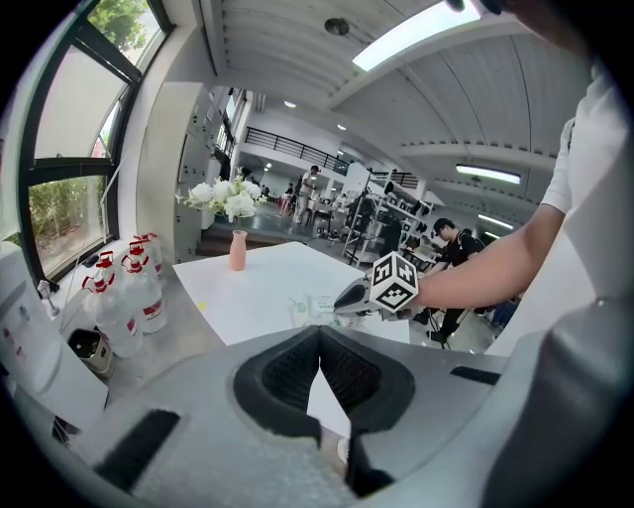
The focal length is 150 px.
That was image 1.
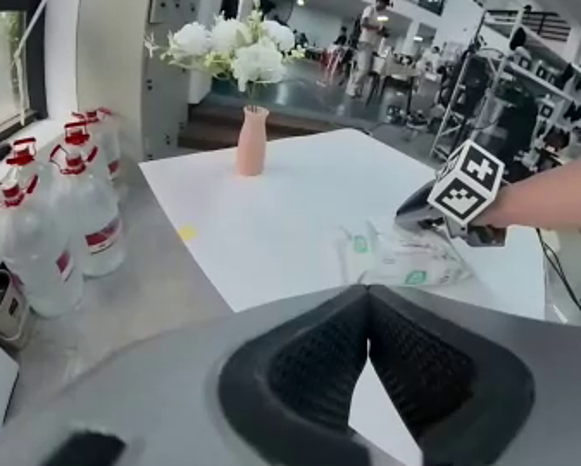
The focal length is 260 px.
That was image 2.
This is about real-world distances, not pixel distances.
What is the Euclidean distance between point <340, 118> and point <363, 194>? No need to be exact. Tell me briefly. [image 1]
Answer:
Looks like 5 feet.
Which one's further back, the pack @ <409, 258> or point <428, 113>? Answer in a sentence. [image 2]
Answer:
It's point <428, 113>.
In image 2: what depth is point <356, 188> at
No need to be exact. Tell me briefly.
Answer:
2 feet.
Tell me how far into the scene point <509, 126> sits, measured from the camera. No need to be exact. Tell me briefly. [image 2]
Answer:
Roughly 7 feet.
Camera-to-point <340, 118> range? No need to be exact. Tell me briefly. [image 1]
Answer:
Looks like 8 feet.
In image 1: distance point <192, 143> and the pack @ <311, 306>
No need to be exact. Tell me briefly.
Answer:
Estimated: 5 feet.
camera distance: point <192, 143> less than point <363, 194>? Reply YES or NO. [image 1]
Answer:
YES
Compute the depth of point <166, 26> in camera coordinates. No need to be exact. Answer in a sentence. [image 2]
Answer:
Its depth is about 4 feet.
